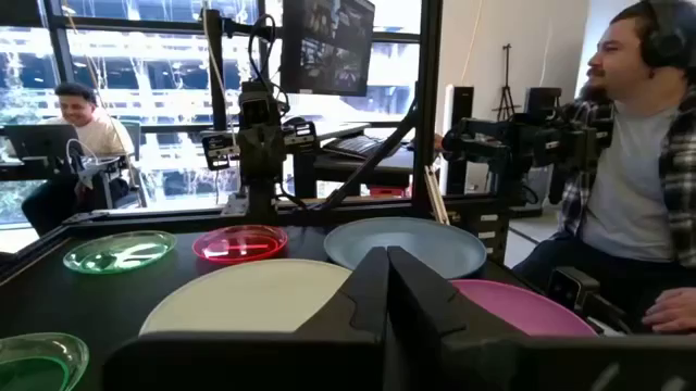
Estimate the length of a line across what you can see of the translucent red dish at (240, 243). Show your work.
True size ≈ 15.5 cm
Edge pixels: (194, 250), (287, 237)
Size in the image = sqrt((287 - 194)^2 + (250 - 237)^2) = 94 px
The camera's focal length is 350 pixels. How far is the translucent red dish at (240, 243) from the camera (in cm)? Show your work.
Depth = focal length * true size / size in the image = 350 * 15.5 / 94 = 57.7 cm
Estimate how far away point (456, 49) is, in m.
3.218
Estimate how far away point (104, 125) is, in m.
2.125
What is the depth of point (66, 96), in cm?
194.4
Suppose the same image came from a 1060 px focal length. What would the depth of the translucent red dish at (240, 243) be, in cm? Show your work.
Depth = focal length * true size / size in the image = 1060 * 15.5 / 94 = 174.8 cm
